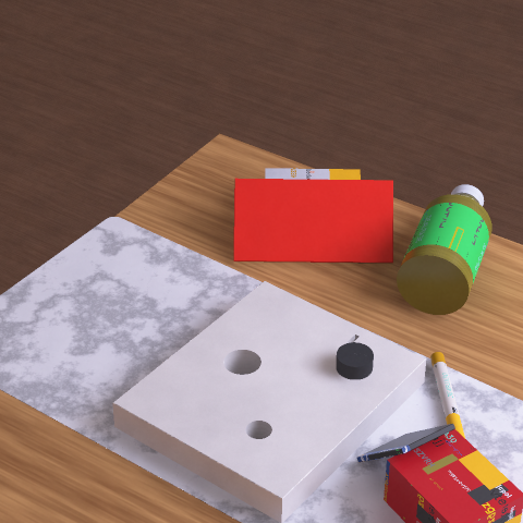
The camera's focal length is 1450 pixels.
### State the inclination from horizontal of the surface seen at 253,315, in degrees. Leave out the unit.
0

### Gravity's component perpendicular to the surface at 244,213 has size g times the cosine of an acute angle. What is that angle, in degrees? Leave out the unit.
46

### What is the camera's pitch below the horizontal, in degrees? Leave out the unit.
38

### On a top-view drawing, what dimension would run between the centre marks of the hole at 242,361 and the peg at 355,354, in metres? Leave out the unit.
0.086

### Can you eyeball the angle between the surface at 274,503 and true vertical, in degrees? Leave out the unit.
0

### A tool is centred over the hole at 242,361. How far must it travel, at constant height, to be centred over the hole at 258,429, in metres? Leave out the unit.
0.075

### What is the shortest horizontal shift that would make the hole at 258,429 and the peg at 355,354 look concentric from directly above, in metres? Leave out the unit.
0.100

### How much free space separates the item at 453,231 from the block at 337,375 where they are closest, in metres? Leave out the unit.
0.065

